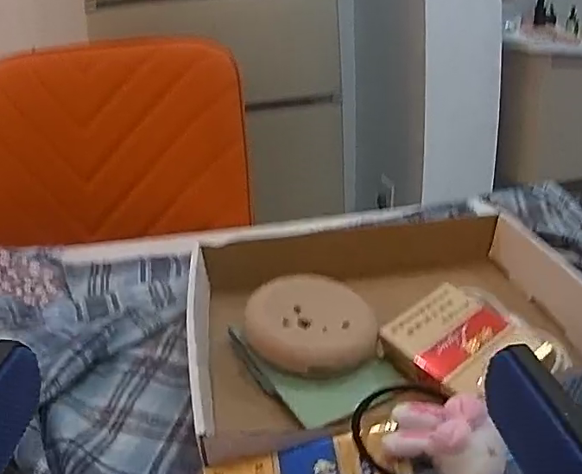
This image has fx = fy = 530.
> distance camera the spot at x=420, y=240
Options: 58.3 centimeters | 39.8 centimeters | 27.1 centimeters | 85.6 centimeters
39.8 centimeters
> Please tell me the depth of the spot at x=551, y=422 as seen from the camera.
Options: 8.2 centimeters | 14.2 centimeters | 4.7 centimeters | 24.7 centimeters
8.2 centimeters
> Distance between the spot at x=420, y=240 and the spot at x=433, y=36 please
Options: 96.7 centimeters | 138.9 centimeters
96.7 centimeters
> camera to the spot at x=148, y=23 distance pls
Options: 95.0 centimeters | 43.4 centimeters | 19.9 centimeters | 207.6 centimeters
95.0 centimeters
